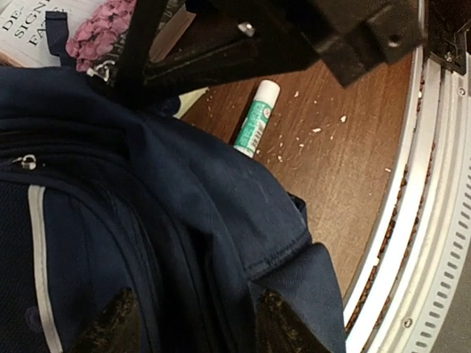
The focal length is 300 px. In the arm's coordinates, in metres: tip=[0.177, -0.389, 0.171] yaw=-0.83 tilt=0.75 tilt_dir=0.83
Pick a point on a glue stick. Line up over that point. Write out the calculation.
Glue stick: pixel (254, 124)
Spot straight below the gripper: (201, 293)
Error right in the picture ≈ 0.038 m
Error up in the picture ≈ 0.122 m
Picture right, in the arm's axes = (cos(yaw), sin(yaw)) = (cos(-0.83), sin(-0.83)) = (0.675, -0.738)
Picture up, in the arm's axes = (-sin(yaw), cos(yaw)) = (0.738, 0.675)
Move = error right × picture right + error up × picture up = 0.038 × (0.675, -0.738) + 0.122 × (0.738, 0.675) = (0.116, 0.054) m
New position = tip + move = (0.177, -0.389) + (0.116, 0.054) = (0.293, -0.335) m
Length of the move = √(0.116² + 0.054²) = 0.128 m
Lined up already (within 0.02 m)? 0.128 ≥ 0.02, so no
